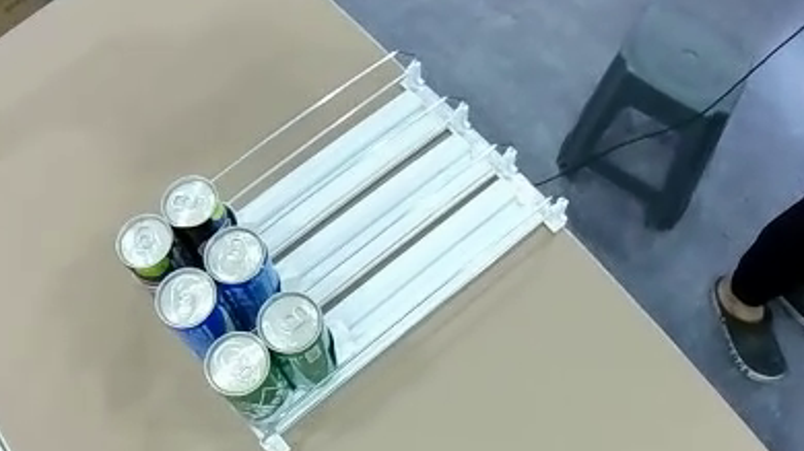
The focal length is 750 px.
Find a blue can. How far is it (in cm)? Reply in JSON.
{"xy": [186, 301], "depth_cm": 58.9}
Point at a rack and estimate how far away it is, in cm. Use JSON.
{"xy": [384, 221], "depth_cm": 76.0}
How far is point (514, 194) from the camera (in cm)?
76.7
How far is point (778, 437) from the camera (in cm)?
157.1
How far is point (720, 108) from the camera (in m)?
1.36
